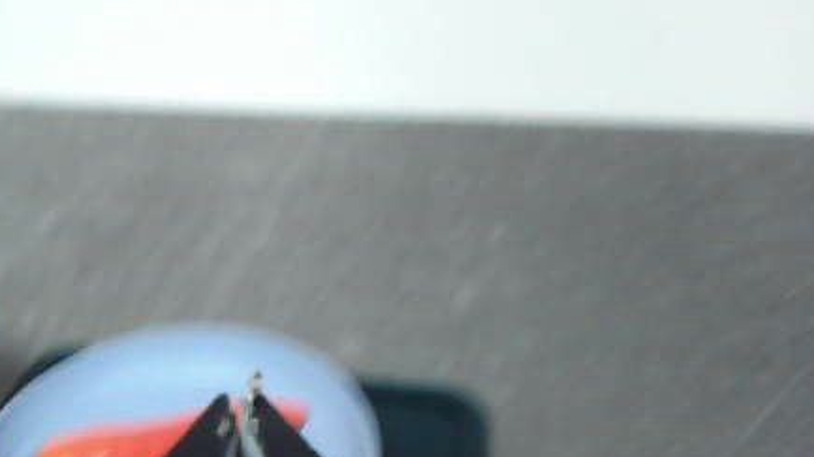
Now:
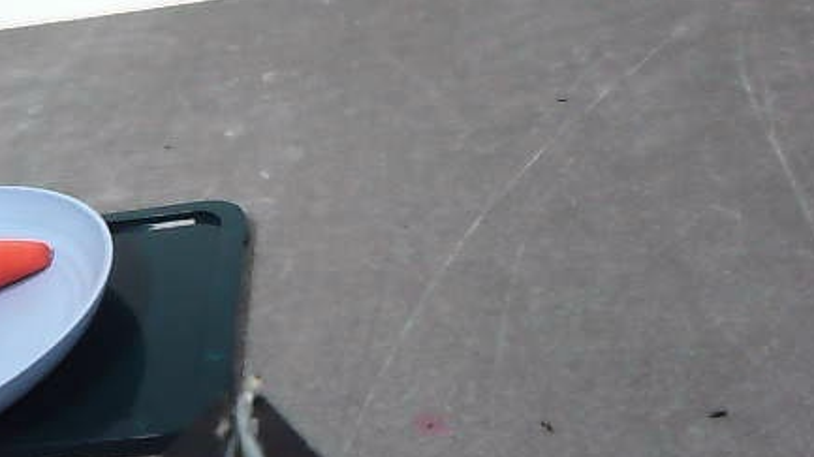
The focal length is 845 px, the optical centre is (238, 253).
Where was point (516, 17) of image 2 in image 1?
[751, 217]
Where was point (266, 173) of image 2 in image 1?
[499, 359]
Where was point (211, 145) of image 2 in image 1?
[443, 309]
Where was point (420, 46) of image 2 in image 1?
[650, 231]
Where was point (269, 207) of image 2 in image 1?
[505, 403]
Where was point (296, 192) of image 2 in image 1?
[529, 390]
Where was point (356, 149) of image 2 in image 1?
[588, 350]
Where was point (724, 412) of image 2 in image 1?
out of view
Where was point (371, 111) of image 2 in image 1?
[602, 306]
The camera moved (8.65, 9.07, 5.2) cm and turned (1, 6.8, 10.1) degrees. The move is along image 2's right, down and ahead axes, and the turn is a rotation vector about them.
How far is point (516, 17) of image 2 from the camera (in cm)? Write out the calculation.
Same point in image 1: (751, 217)
Lens distortion: small
With the camera's turn undone = (751, 217) rotated by (-1, -6.8, -10.1) degrees = (610, 158)
Shift in y = 158 - 17 = 141 px
Pixels from centre = 158 - 253 = -95 px
Depth = (focal length * move down - pixels from centre * move ahead) / shift = (845 * 9.07 - (-95) * 5.2) / 141 = (7664.15 - (-494)) / 141 = 8158.15 / 141 = 57.9 cm
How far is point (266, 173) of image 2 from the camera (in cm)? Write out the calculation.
Same point in image 1: (499, 359)
Lens distortion: small
With the camera's turn undone = (499, 359) rotated by (-1, -6.8, -10.1) degrees = (409, 333)
Shift in y = 333 - 173 = 160 px
Pixels from centre = 333 - 253 = 80 px
Depth = (focal length * move down - pixels from centre * move ahead) / shift = (845 * 9.07 - 80 * 5.2) / 160 = (7664.15 - 416) / 160 = 7248.15 / 160 = 45.3 cm
